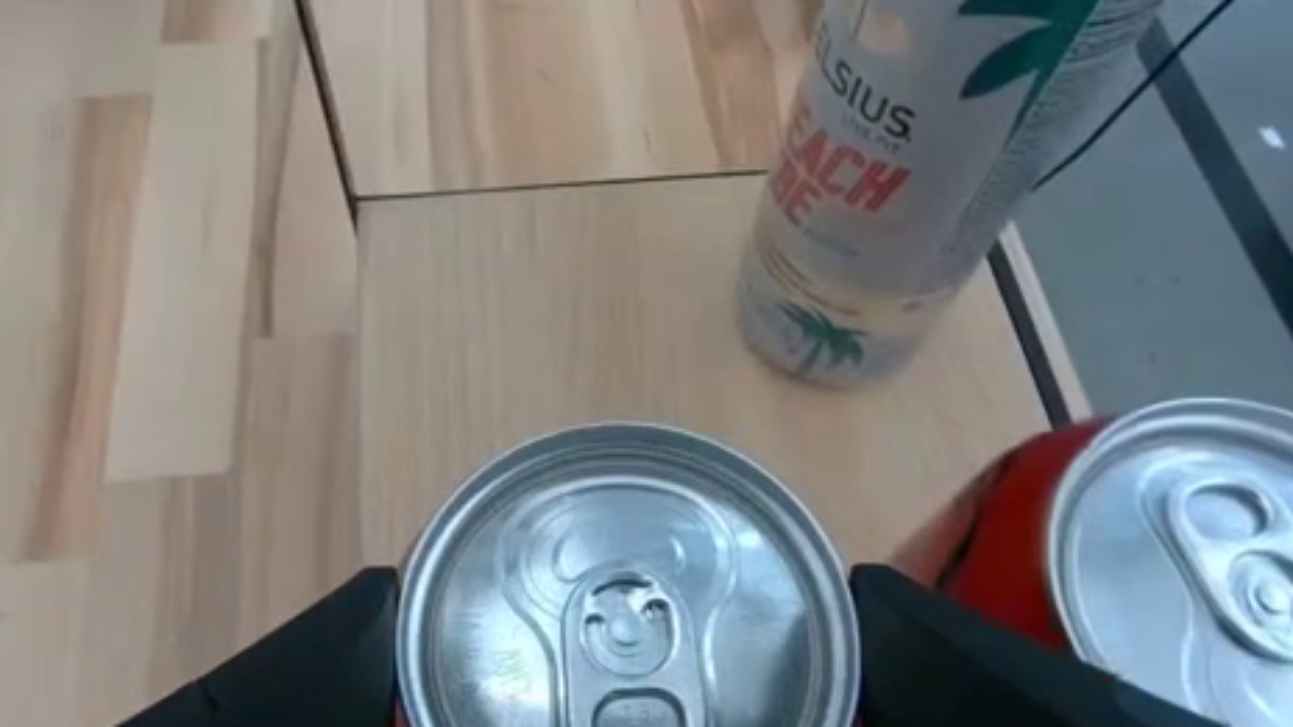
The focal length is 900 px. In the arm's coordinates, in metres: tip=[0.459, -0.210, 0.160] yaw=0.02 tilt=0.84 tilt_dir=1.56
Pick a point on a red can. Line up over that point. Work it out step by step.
Red can: pixel (622, 672)
Where the gripper would land: (639, 601)
Offset right in the picture ≈ -0.002 m
Offset up in the picture ≈ -0.010 m
Picture right, in the arm's axes = (cos(yaw), sin(yaw)) = (cos(0.02), sin(0.02)) = (1.000, 0.020)
Picture up, in the arm's axes = (-sin(yaw), cos(yaw)) = (-0.020, 1.000)
Move = offset right × picture right + offset up × picture up = -0.002 × (1.000, 0.020) + (-0.010) × (-0.020, 1.000) = (-0.002, -0.010) m
Goal = tip + move = (0.459, -0.210) + (-0.002, -0.010) = (0.457, -0.220) m
Distance to move = √((-0.002)² + (-0.010)²) = 0.010 m
Lined up already (within 0.02 m)? 0.010 < 0.02, so yes
